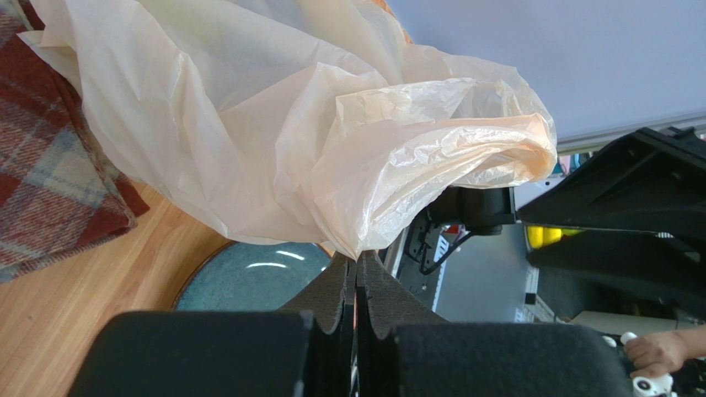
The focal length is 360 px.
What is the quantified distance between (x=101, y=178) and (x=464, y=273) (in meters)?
0.59

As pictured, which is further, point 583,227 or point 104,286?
point 104,286

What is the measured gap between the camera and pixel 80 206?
23.4 cm

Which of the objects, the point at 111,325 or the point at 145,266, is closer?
the point at 111,325

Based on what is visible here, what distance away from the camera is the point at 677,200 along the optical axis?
176mm

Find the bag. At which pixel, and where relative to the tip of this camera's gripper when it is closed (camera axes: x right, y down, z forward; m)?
(314,140), offset (-0.015, -0.041, -0.020)

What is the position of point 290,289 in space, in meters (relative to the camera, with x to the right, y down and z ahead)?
(-0.072, 0.095, 0.385)

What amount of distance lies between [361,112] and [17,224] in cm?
23.0

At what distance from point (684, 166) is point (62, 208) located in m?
0.36

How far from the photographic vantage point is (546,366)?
3.1 centimetres

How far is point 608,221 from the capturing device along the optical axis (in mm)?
191

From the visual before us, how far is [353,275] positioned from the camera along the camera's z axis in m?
0.10

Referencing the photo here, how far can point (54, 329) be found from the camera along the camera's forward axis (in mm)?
251

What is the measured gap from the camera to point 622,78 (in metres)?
0.64

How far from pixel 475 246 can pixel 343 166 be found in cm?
65.3

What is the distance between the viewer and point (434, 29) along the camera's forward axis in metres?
0.67

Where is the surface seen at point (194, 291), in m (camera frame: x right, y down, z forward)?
(-0.138, 0.076, 0.301)

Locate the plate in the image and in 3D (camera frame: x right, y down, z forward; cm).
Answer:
[248,282], at (-10.7, 7.8, 35.0)
